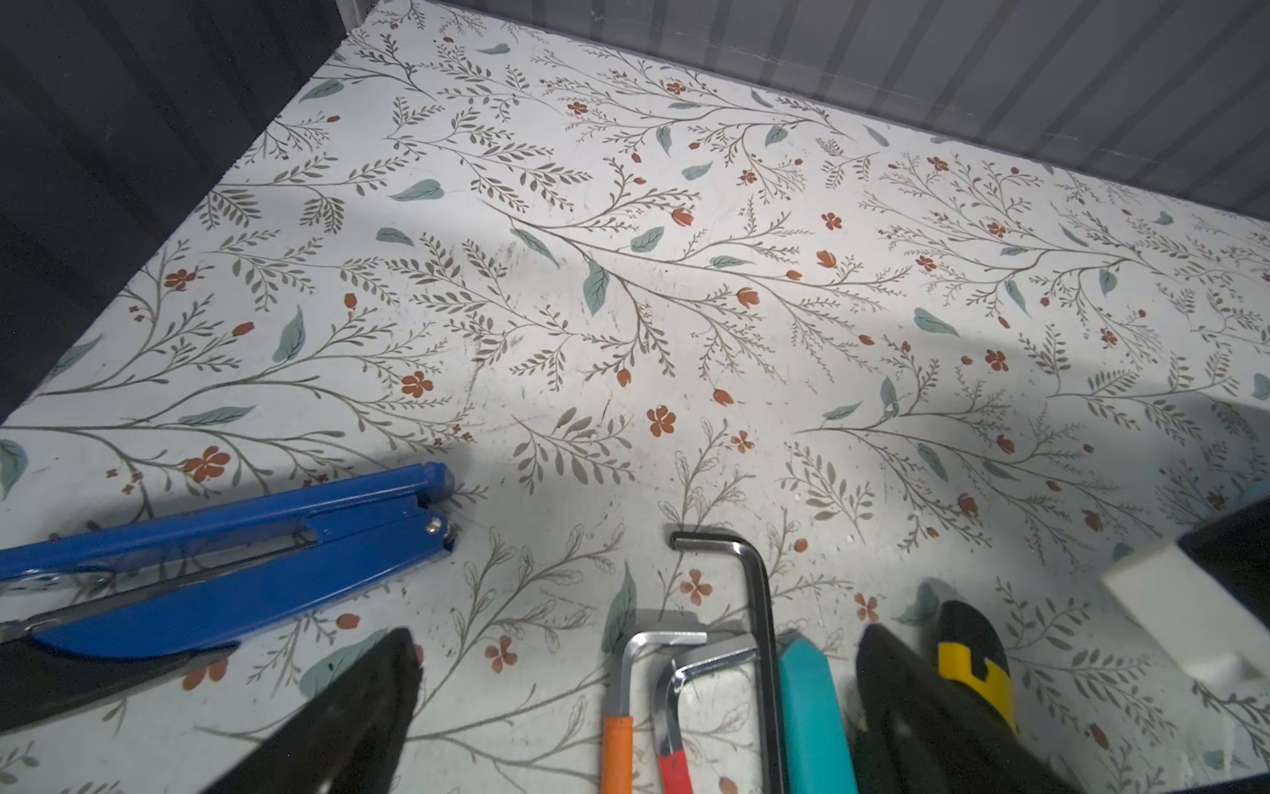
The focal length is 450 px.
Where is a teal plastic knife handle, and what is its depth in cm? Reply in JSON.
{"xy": [822, 770], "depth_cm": 17.1}
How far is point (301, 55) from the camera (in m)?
0.377
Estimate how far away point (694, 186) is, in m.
0.332
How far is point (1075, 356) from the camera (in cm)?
31.0
